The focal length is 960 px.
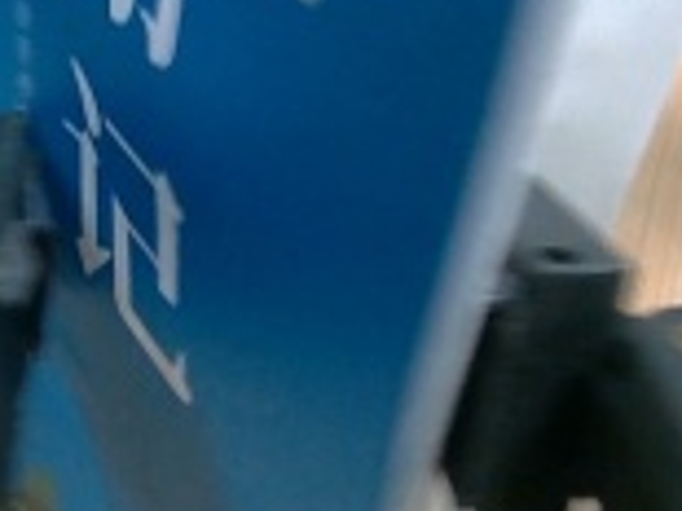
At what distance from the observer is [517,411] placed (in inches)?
3.34

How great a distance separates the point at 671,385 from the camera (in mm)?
74

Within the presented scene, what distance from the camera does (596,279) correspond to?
0.271 feet

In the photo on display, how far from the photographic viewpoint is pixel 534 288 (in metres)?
0.08
